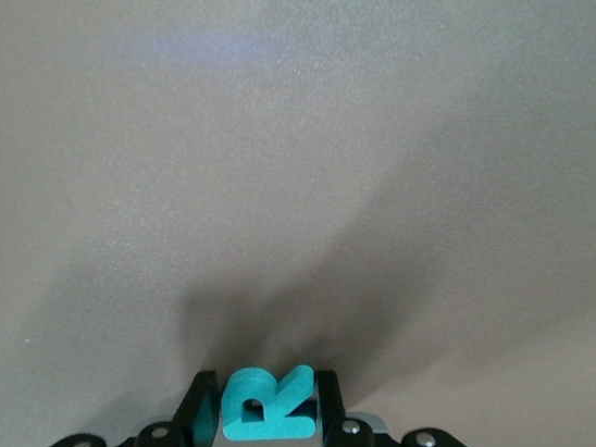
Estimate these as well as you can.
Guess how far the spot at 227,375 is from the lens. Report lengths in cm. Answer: I'd estimate 15.5 centimetres.
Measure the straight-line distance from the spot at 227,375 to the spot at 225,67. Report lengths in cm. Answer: Roughly 10.8 centimetres in a straight line.
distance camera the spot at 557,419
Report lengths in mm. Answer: Around 159 millimetres.
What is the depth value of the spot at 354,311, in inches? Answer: Approximately 5.9 inches.
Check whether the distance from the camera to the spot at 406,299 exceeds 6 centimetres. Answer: yes
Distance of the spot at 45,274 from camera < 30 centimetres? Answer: yes
